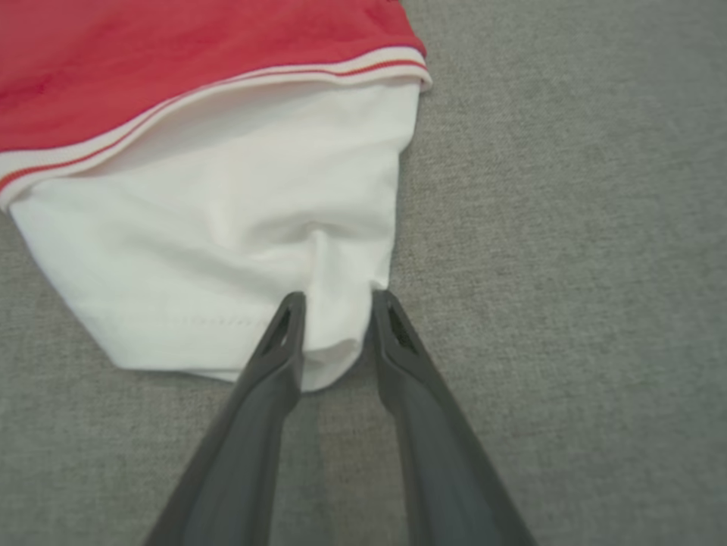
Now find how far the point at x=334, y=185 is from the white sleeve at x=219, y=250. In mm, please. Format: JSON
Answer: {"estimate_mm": 37}
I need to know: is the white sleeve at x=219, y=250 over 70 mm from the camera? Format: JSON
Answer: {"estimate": true}
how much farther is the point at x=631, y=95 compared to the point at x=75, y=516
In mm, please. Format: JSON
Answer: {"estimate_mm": 48}
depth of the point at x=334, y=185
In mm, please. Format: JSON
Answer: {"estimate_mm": 106}
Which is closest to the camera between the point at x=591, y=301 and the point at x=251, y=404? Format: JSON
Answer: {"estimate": "point at x=251, y=404"}
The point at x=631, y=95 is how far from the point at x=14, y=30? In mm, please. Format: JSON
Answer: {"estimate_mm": 269}
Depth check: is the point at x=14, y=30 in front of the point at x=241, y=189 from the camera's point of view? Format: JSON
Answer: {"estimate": false}
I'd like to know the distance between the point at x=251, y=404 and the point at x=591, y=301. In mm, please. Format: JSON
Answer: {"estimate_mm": 87}
